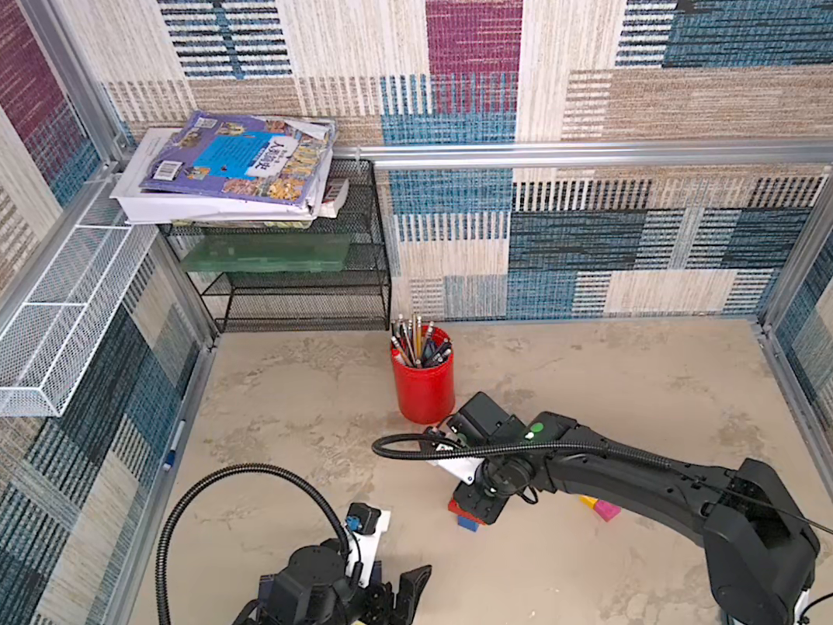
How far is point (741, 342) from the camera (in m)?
1.22
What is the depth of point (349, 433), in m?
1.07
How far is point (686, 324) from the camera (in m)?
1.25
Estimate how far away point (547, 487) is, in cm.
64.9
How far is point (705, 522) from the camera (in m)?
0.50
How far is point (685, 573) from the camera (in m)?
0.90
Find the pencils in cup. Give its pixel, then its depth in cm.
(415, 343), 102.5 cm
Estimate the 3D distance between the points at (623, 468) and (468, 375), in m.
0.60
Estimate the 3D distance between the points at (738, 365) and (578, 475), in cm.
71.0
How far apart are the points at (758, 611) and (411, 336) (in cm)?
67.6
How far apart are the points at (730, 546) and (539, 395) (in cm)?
65.1
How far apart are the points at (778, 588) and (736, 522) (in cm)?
7.3
